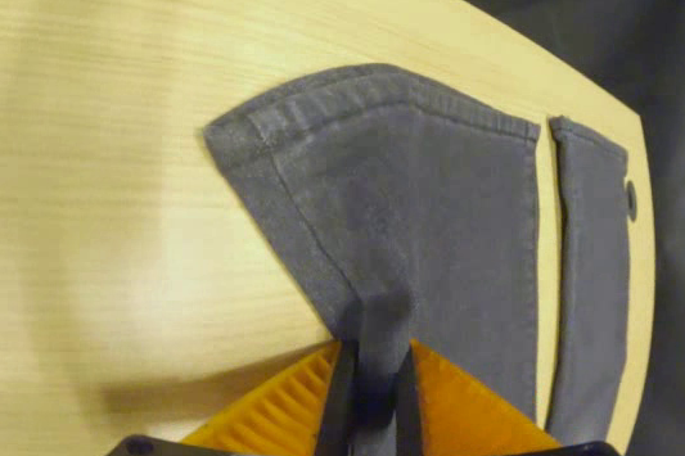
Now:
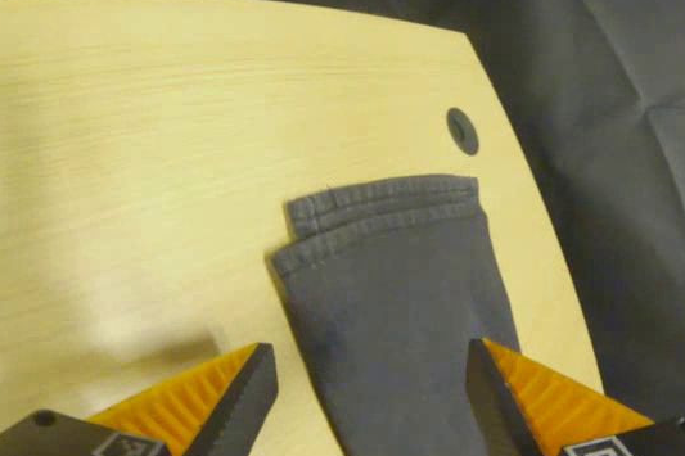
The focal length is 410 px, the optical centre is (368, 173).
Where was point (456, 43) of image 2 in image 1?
[635, 124]
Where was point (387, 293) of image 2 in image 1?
[584, 309]
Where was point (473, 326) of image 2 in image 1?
[606, 351]
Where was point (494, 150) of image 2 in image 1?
[642, 223]
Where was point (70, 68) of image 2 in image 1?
[475, 93]
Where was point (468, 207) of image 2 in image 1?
[627, 263]
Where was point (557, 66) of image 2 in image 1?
out of view
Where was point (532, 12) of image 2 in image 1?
out of view
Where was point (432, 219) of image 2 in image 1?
[611, 265]
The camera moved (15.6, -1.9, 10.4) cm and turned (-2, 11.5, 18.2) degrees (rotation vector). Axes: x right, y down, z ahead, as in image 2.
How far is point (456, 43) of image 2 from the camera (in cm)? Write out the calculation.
Same point in image 1: (635, 124)
Lens distortion: too large to triangulate
Depth ~ 60.0 cm
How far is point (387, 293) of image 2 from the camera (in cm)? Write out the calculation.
Same point in image 1: (584, 309)
Lens distortion: too large to triangulate
Depth ~ 27.2 cm
